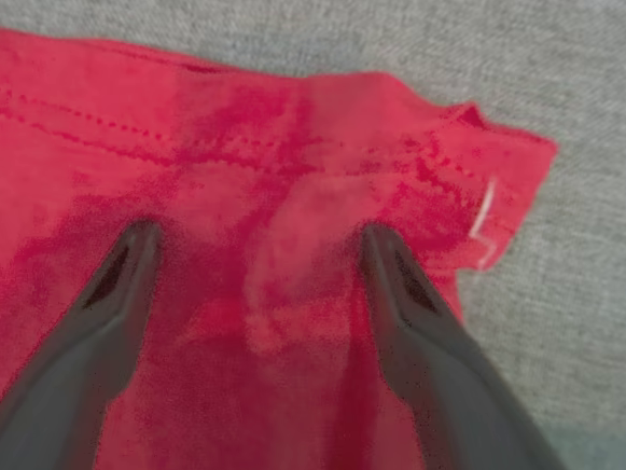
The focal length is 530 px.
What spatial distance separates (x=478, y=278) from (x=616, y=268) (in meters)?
0.023

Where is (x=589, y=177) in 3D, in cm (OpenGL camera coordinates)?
(4.8, 1.0, -9.9)

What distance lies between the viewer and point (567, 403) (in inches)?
3.84

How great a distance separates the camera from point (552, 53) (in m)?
0.099

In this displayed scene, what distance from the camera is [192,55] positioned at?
96 millimetres

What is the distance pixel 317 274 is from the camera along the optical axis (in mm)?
97

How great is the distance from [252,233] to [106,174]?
30 millimetres

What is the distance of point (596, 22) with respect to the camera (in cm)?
9.9

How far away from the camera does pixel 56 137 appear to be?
0.094 meters

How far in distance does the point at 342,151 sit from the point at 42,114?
0.191ft

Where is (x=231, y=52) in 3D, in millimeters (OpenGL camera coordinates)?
(-15, 34, -96)

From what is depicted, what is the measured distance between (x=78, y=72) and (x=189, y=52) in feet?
0.073

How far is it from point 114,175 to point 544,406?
85mm

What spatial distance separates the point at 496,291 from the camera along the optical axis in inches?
3.96

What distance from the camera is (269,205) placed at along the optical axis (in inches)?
3.83

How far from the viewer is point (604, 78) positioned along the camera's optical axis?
9.9 cm

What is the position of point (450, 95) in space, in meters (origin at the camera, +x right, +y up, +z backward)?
(0.025, 0.025, -0.098)
